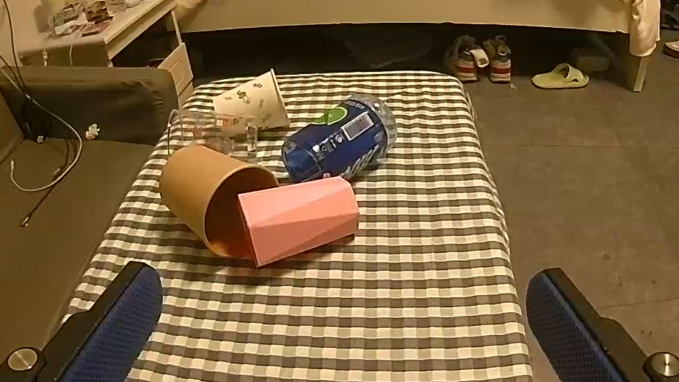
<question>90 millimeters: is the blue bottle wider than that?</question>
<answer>no</answer>
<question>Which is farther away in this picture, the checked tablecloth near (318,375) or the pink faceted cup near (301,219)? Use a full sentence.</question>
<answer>Of the checked tablecloth and the pink faceted cup near (301,219), the more distant from the viewpoint is the pink faceted cup.</answer>
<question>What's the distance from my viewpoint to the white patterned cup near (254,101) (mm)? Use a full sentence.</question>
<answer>The camera depth at the white patterned cup near (254,101) is 496 millimeters.</answer>
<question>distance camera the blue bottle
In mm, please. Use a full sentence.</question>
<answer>The distance from the camera to the blue bottle is 419 millimeters.</answer>
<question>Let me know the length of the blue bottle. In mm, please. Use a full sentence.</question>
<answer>At its longest, the blue bottle measures roughly 123 millimeters.</answer>
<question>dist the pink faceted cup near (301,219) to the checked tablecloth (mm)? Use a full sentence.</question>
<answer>The real-world distance between the pink faceted cup near (301,219) and the checked tablecloth is approximately 126 millimeters.</answer>
